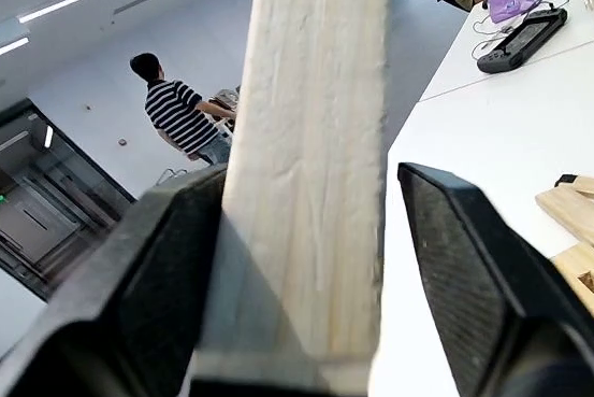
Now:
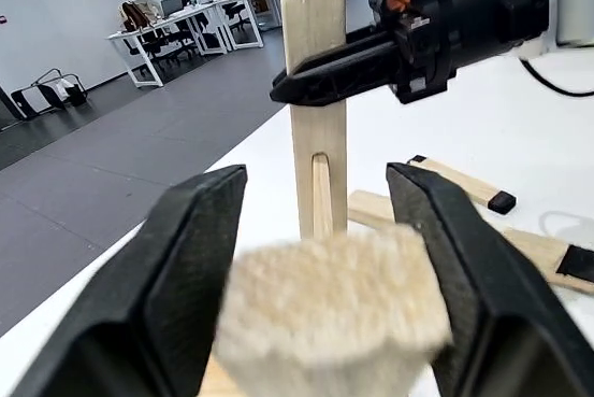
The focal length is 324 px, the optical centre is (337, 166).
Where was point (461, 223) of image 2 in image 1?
on the gripper
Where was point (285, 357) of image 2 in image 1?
moved
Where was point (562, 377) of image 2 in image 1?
on the gripper
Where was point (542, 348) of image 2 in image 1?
on the gripper
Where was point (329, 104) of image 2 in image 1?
moved
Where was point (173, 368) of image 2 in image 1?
on the gripper
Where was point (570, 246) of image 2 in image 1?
out of view
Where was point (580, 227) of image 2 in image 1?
out of view
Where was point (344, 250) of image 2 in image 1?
moved
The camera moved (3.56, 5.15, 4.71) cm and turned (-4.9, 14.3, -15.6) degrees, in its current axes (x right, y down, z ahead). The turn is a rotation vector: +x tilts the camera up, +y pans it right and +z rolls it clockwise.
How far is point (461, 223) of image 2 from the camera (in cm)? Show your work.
In image 1: it moves with the camera, so can't triangulate
Estimated depth: about 6.4 cm
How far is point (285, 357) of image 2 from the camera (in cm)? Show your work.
In image 1: it moved, so can't triangulate
Estimated depth: about 5.2 cm
